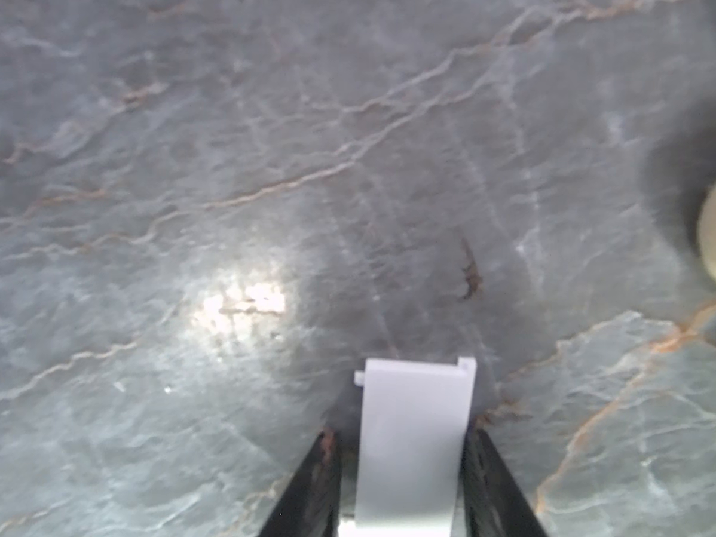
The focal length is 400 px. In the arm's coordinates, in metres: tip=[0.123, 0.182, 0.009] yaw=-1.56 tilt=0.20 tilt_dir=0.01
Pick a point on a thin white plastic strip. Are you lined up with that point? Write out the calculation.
Thin white plastic strip: at (412, 457)
Spot straight below the gripper: (401, 458)
Gap right in the picture ≈ 0.003 m
Gap up in the picture ≈ 0.001 m
Picture right, in the arm's axes = (cos(yaw), sin(yaw)) = (cos(-1.56), sin(-1.56)) = (0.011, -1.000)
Picture up, in the arm's axes = (-sin(yaw), cos(yaw)) = (1.000, 0.011)
Move = gap right × picture right + gap up × picture up = 0.003 × (0.011, -1.000) + 0.001 × (1.000, 0.011) = (0.001, -0.003) m
New position = tip + move = (0.123, 0.182) + (0.001, -0.003) = (0.124, 0.179) m
Distance to move = √(0.001² + (-0.003)²) = 0.003 m
Lined up (within 0.02 m)? 0.003 < 0.02, so yes
